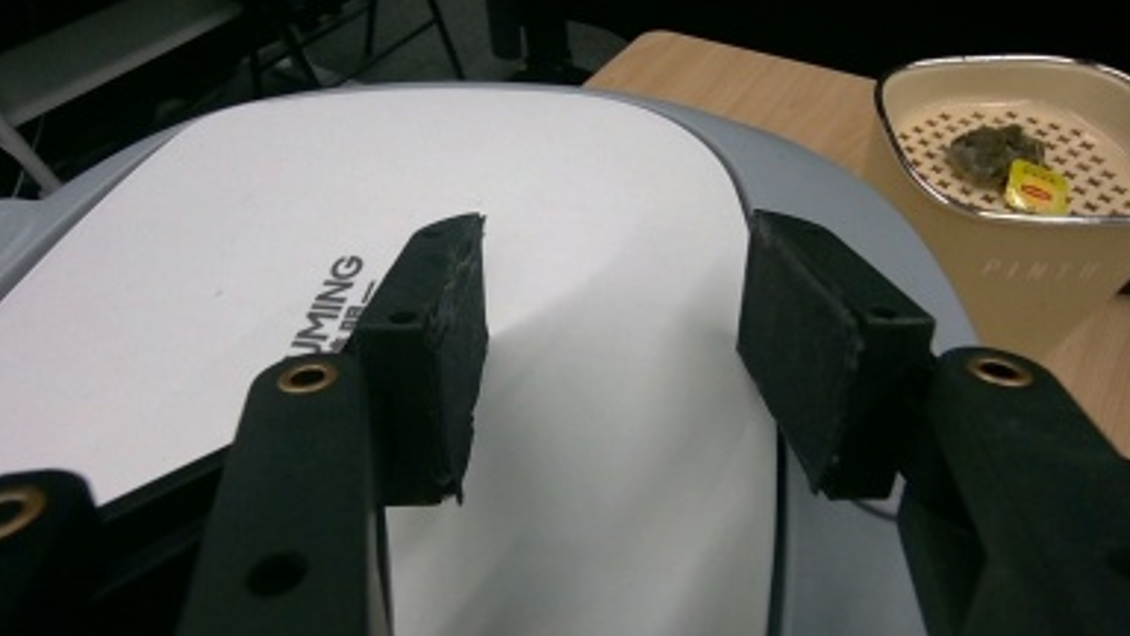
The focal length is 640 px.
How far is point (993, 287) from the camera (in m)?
0.32
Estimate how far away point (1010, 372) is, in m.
0.07
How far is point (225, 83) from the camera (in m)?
2.05
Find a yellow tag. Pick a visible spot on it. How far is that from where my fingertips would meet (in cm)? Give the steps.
Where the fingertips would meet: at (602, 258), depth ≈ 10.8 cm
Yellow tag: at (1037, 189), depth ≈ 32.7 cm
Ahead = object depth - fingertip depth = 32.7 - 10.8 = 21.9 cm
Right of the fingertips ≈ 23.4 cm
Down from the fingertips ≈ -4.5 cm
Straight-line distance = √(ahead² + right² + down²) = √(21.9² + 23.4² + (-4.5)²) = 32.4 cm
